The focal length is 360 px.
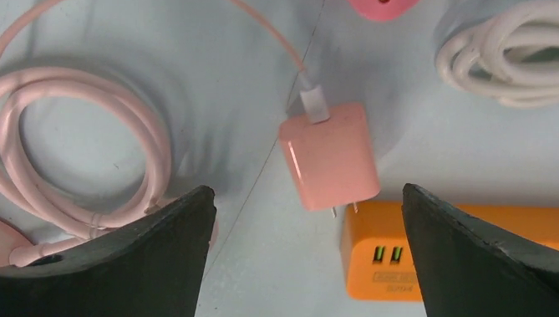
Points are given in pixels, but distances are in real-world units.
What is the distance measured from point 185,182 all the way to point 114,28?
88 mm

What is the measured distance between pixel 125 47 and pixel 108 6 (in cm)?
1.9

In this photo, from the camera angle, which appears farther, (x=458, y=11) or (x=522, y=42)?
(x=458, y=11)

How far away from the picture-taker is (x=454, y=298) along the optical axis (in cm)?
9.0

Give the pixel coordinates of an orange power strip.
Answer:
[520,223]

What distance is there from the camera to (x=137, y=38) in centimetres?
17.4

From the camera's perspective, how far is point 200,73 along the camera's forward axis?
0.591 feet

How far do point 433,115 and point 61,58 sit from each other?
189 millimetres

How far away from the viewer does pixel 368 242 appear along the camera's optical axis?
187 millimetres

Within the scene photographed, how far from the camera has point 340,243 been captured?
231 mm

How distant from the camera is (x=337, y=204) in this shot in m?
0.181

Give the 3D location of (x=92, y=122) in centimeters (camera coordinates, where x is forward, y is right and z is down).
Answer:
(19.7, -9.9, -1.9)

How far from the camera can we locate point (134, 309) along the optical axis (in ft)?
0.269

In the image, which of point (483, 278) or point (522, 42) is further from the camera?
point (522, 42)

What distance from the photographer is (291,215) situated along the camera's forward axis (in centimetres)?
22.2

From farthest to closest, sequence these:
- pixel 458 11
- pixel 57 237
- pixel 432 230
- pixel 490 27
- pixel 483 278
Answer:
1. pixel 57 237
2. pixel 458 11
3. pixel 490 27
4. pixel 432 230
5. pixel 483 278

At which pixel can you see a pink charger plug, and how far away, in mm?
(329, 155), 168 mm

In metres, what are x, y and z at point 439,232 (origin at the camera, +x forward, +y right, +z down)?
(0.099, 0.046, 0.021)

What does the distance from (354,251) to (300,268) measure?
0.065 meters
